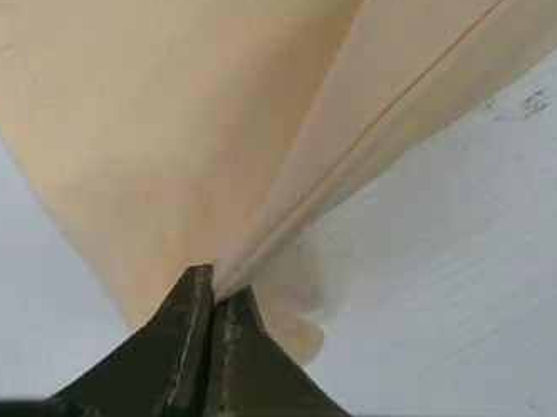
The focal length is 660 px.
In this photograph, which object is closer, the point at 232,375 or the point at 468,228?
the point at 232,375

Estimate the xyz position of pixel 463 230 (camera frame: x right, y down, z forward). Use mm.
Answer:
(59, 7, 214)

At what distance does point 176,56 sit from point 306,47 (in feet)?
0.127

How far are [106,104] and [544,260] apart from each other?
0.149m

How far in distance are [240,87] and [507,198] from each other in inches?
3.51

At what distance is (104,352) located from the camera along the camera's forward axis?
0.829 feet

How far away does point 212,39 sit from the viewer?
0.630ft

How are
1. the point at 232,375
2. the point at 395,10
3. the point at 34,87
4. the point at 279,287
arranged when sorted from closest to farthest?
1. the point at 232,375
2. the point at 395,10
3. the point at 34,87
4. the point at 279,287

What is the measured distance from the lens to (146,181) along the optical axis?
0.216m

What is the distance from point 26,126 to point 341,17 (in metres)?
0.106

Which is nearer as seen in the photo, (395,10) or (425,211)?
(395,10)

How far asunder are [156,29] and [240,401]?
14.1cm

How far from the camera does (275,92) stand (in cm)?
19.8

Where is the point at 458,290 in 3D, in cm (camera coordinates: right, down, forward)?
(6.1, 2.8, 22.4)

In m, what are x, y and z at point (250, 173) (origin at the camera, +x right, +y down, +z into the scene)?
(-0.009, -0.011, 0.211)

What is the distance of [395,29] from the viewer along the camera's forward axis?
0.598ft

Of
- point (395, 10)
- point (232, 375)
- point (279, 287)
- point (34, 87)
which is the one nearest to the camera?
point (232, 375)

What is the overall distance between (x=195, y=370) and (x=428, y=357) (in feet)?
0.550

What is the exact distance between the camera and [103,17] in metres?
0.191

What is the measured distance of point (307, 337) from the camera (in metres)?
0.237

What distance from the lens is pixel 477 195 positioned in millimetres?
207

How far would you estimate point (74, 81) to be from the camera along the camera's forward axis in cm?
20.1

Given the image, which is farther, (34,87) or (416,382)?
(416,382)
